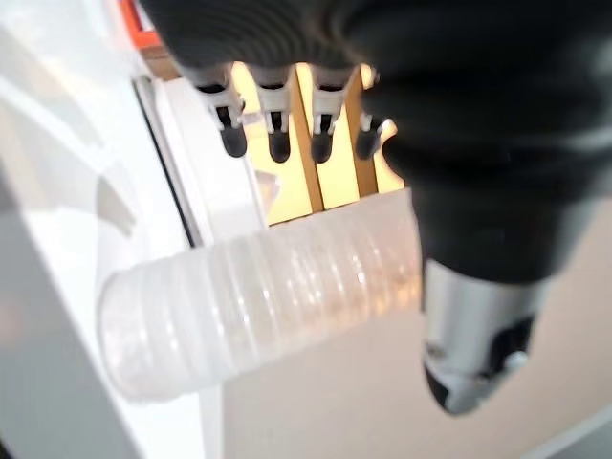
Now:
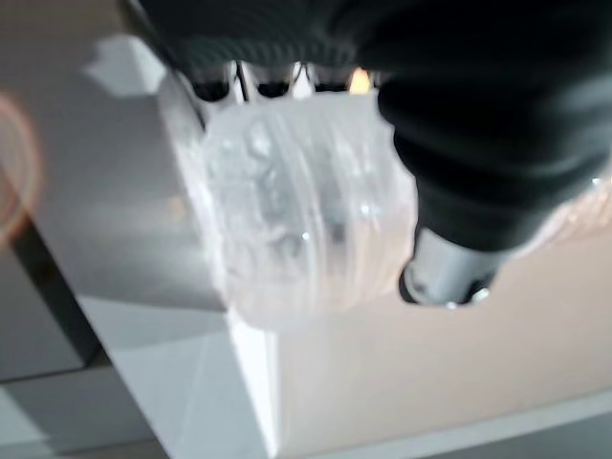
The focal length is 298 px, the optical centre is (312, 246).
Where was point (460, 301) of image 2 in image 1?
on the gripper
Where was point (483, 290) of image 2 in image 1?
on the gripper
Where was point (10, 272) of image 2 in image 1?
out of view
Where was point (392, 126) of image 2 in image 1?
on the gripper
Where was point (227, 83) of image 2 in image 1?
on the gripper
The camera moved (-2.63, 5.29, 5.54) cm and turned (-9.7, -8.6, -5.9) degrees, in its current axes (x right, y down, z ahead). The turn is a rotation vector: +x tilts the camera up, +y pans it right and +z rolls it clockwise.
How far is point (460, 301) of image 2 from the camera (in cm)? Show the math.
In image 1: it moves with the camera, so can't triangulate
Depth ≈ 7.4 cm
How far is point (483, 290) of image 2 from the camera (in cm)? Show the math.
In image 1: it moves with the camera, so can't triangulate
Depth ≈ 7.3 cm
